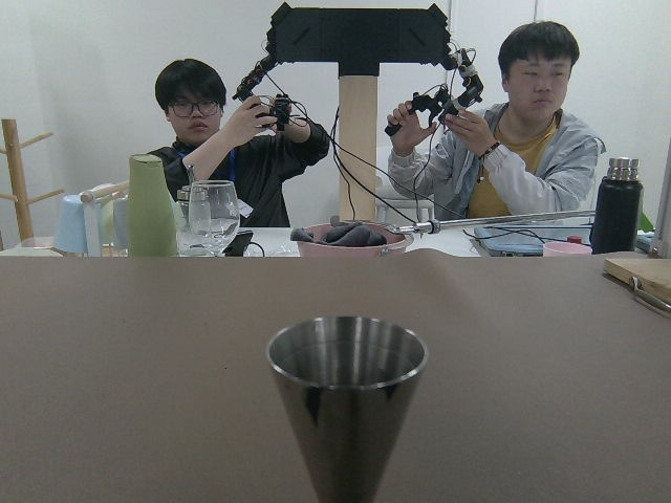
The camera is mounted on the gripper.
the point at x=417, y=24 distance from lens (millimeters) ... 1153
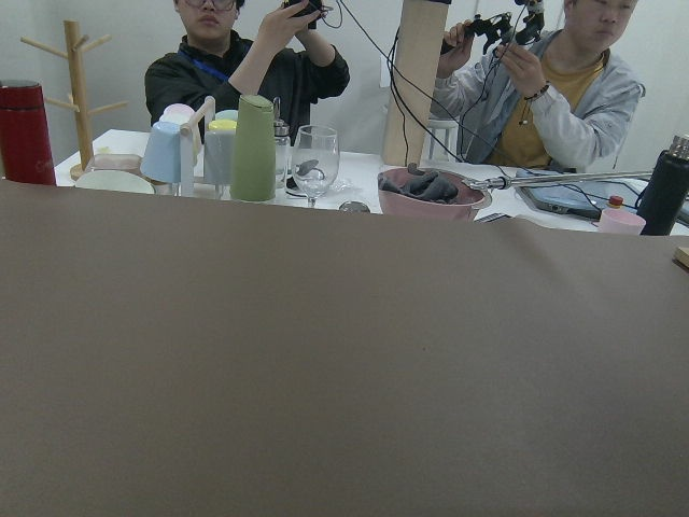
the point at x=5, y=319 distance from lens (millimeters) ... 426
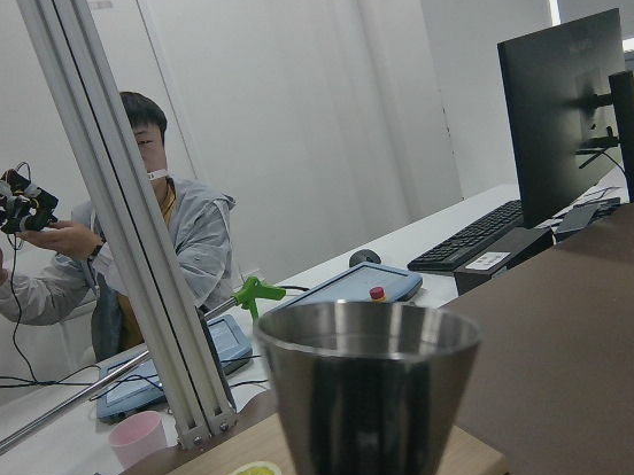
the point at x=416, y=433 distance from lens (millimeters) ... 204
